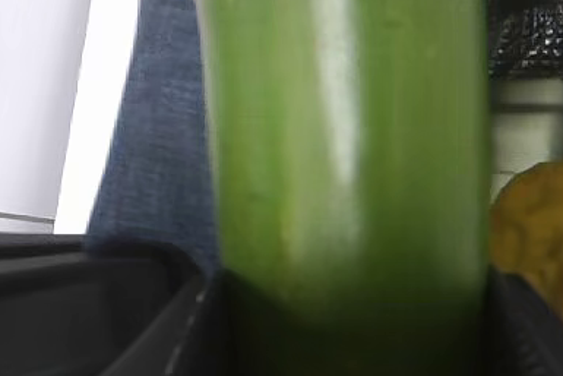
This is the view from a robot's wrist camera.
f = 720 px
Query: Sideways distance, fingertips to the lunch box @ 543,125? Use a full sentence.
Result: Measured left/right from the fingertips, the lunch box @ 543,125 sits 6.9cm to the right.
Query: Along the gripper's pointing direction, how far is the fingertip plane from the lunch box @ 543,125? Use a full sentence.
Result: The axial distance from the jaws to the lunch box @ 543,125 is 13.7cm.
